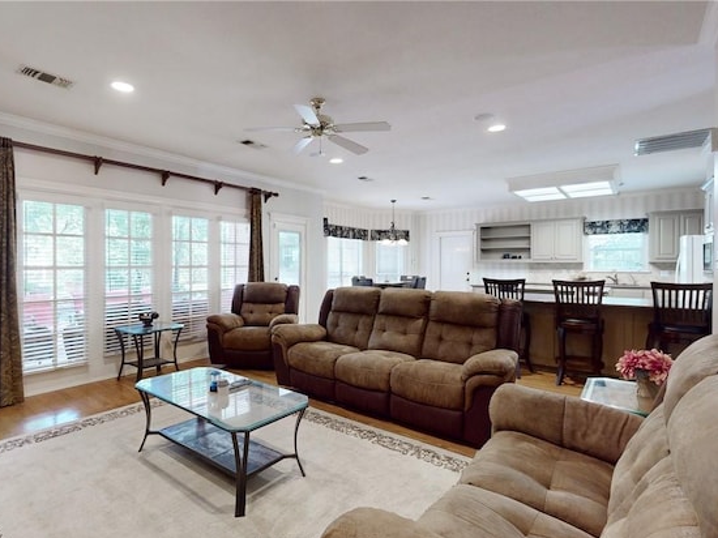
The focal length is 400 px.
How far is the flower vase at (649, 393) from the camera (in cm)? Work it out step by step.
Opposite edges: (646, 378), (647, 413)
Physical size ≈ 18.1 cm
Size in the image = √((647 − 646)² + (413 − 378)²) = 35 px
Distance from the camera = focal length × physical size / size in the image = 400 × 18.1 / 35 = 206.9 cm
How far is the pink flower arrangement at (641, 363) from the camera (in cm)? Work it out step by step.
Opposite edges: (617, 361), (670, 369)
Physical size ≈ 27.6 cm
Size in the image = √((670 − 617)² + (369 − 361)²) = 54 px
Distance from the camera = focal length × physical size / size in the image = 400 × 27.6 / 54 = 204.4 cm
